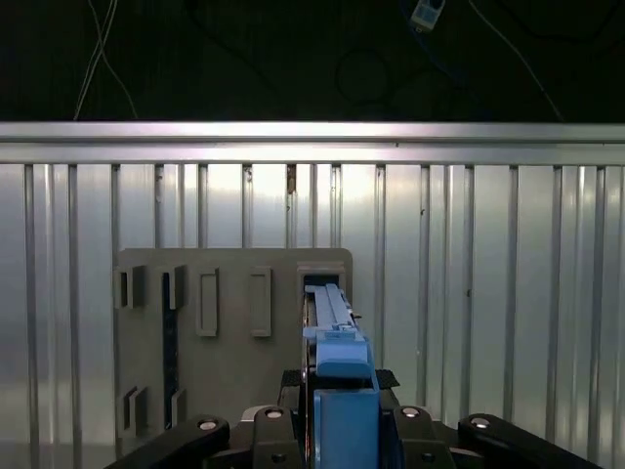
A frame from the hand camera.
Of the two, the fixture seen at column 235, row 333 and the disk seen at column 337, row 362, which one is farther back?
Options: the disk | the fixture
the fixture
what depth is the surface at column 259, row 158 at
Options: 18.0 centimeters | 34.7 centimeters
34.7 centimeters
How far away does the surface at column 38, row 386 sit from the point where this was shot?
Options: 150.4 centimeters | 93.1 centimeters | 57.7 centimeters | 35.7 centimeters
35.7 centimeters
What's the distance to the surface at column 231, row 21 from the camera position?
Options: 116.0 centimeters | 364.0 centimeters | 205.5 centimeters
116.0 centimeters
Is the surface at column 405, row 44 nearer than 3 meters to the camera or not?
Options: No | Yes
Yes
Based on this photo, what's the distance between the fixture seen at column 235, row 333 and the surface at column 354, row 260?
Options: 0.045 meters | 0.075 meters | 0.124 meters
0.124 meters
